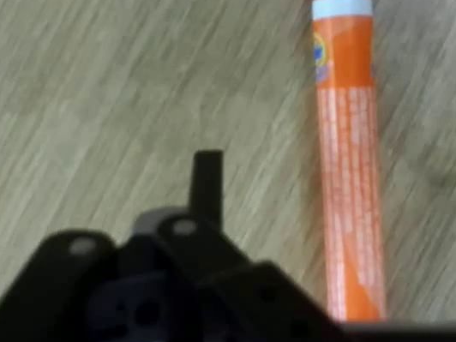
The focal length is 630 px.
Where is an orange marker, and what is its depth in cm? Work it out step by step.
Position in the image: (345, 104)
Endpoints: (317, 109), (376, 107)
Size in pixels = √((376 − 317)² + (109 − 107)²) = 59 px
True size ≈ 1.5 cm
Depth = focal length × true size / size in pixels = 630 × 1.5 / 59 = 16.0 cm
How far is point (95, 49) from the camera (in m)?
0.183
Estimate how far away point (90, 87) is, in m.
0.183
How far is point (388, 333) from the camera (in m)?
0.096
